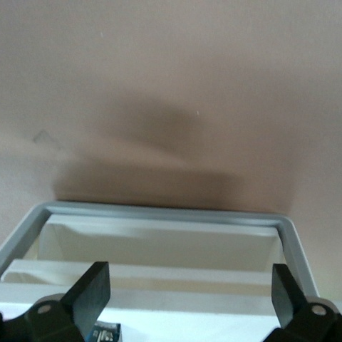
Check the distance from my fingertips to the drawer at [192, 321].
4.3 centimeters from the fingertips.
